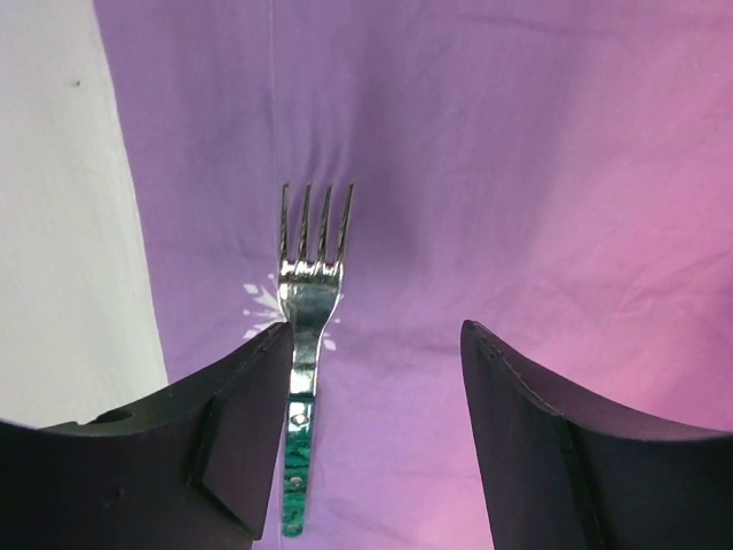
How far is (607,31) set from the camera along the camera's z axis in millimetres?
127

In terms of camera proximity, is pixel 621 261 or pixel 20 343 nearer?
pixel 621 261

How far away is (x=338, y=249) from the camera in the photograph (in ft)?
0.53

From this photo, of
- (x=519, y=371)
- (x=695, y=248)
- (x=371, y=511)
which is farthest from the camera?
(x=371, y=511)

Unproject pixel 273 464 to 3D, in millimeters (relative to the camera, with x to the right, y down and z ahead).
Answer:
(-28, 53, 125)

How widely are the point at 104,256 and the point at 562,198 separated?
0.543ft

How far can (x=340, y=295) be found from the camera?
172 mm

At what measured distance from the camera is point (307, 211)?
6.04 inches

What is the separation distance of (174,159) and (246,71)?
3.8 cm

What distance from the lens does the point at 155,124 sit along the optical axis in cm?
14.0

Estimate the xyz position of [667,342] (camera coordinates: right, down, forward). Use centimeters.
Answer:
(12.1, 2.7, 18.2)

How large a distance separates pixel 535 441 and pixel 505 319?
0.10m

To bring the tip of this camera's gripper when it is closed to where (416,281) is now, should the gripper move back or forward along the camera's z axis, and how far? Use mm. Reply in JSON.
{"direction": "forward", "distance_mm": 20}

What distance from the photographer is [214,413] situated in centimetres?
8.2

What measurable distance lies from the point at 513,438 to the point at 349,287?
0.09 m

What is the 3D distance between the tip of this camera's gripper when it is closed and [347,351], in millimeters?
39

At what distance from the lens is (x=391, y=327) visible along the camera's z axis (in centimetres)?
18.0

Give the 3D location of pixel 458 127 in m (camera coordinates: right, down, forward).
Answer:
(0.027, -0.047, 0.140)

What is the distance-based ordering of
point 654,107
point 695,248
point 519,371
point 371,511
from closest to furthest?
1. point 519,371
2. point 654,107
3. point 695,248
4. point 371,511

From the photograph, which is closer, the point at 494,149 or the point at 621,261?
the point at 494,149

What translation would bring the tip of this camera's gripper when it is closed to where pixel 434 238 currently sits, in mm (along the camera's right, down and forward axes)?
(21, -32, 11)

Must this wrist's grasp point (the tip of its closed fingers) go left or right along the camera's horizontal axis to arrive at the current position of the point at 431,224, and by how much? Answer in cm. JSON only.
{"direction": "right", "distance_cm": 2.0}

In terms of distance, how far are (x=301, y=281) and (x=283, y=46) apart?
7.9 cm

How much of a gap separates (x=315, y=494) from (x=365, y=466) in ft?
0.12

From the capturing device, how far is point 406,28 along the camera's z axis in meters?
0.13

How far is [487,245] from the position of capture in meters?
0.16

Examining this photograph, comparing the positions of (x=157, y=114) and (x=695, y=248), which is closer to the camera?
(x=157, y=114)
